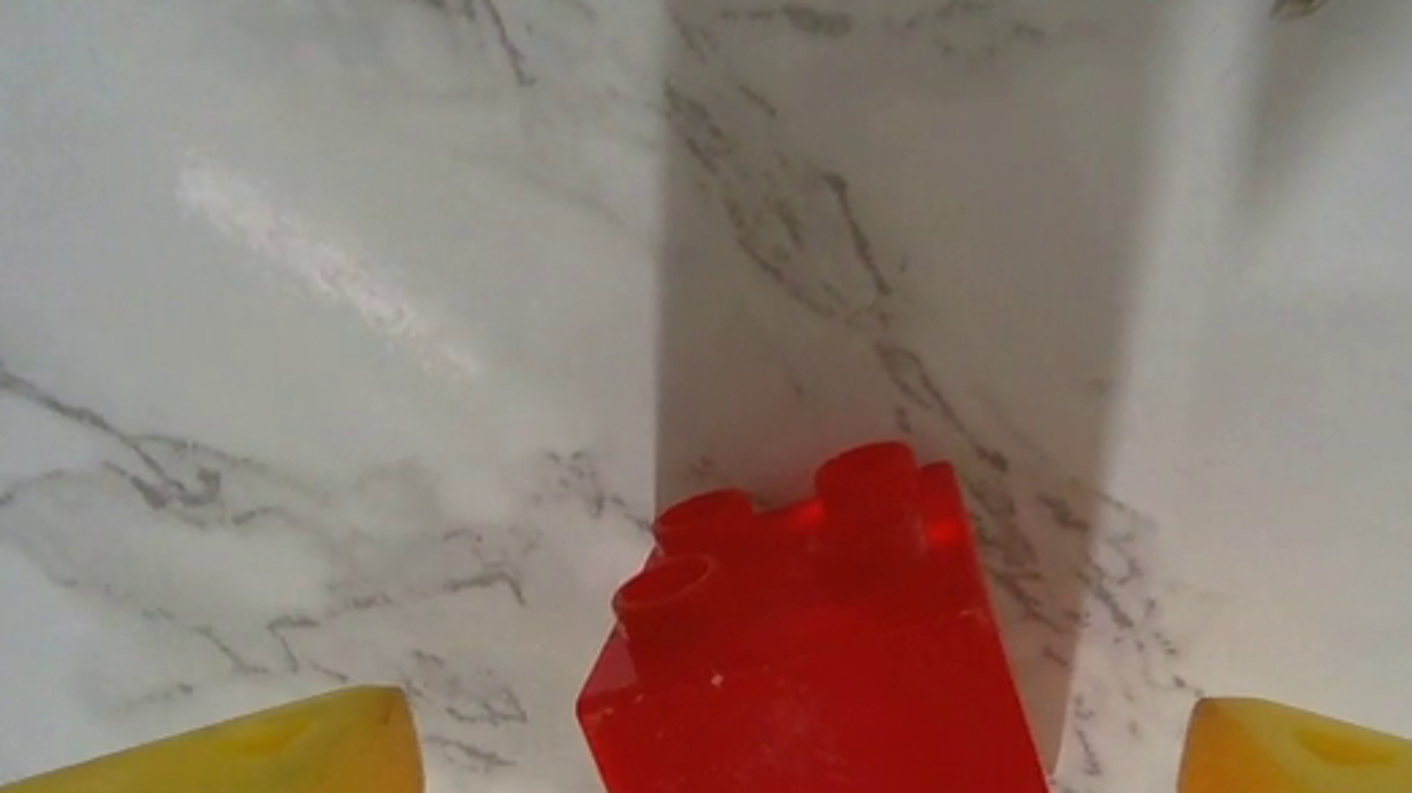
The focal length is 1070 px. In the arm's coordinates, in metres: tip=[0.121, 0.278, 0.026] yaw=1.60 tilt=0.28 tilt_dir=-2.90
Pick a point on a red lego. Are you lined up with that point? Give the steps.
Red lego: at (805, 721)
Going straight down, the gripper lands at: (802, 749)
Offset right in the image ~ 0.000 m
Offset up in the image ~ 0.009 m
Image right, in the arm's axes = (cos(yaw), sin(yaw)) = (cos(1.60), sin(1.60)) = (-0.029, 1.000)
Image up, in the arm's axes = (-sin(yaw), cos(yaw)) = (-1.000, -0.029)
Move = offset right * image right + offset up * image up = 0.000 * (-0.029, 1.000) + 0.009 * (-1.000, -0.029) = (-0.009, 0.000) m
New position = tip + move = (0.121, 0.278) + (-0.009, 0.000) = (0.112, 0.278) m
Length of the move = sqrt((-0.009)**2 + 0.000**2) = 0.009 m
Lined up (within 0.02 m)? 0.009 < 0.02, so yes
